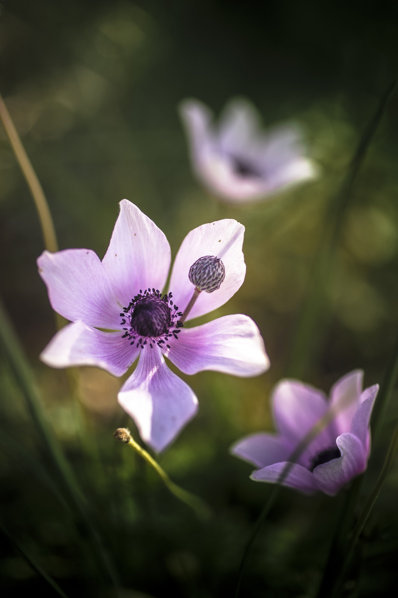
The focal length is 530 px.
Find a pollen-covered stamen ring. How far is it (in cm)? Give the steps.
Location: (151, 319)
Edges: (123, 328), (178, 309)
Size in pixels = √((178 - 123)² + (328 - 309)²) = 58 px
True size ≈ 1.2 cm
Distance = focal length · true size / size in pixels = 530 · 1.2 / 58 = 11.0 cm
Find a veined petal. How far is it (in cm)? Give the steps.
Location: (135, 254)
Edges: (128, 303), (133, 204)
Size in pixels = √((133 - 128)² + (303 - 204)²) = 99 px
True size ≈ 2.0 cm
Distance = focal length · true size / size in pixels = 530 · 2.0 / 99 = 10.7 cm
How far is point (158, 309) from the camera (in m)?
0.106
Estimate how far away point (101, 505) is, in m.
0.149
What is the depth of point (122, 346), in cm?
11.0
